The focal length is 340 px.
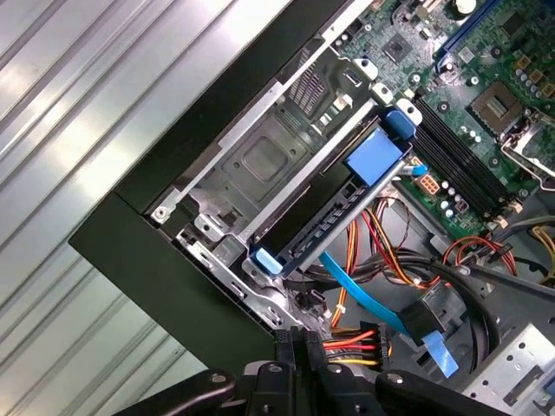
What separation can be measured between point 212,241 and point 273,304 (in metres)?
0.05

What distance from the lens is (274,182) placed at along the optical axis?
0.34 metres

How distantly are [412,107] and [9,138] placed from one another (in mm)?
363

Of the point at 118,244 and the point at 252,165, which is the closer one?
the point at 118,244

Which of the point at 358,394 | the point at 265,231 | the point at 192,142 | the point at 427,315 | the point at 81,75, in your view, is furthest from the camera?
the point at 81,75

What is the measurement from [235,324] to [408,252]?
191mm

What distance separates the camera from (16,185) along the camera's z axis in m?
0.33

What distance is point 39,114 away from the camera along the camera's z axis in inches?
12.99

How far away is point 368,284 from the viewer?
1.162 feet

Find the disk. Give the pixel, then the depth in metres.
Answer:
(325,221), 0.195 metres

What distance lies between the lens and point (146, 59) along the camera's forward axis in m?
0.33

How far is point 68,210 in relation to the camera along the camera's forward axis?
0.34m

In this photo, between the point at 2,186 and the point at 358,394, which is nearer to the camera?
the point at 358,394

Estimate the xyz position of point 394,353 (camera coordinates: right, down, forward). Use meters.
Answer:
(0.110, 0.133, 0.322)

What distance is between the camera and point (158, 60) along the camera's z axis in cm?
33.4

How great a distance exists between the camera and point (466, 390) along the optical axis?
0.642 feet

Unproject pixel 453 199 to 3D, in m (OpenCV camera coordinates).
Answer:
(0.171, -0.012, 0.330)

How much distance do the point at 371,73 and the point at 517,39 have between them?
25.1cm
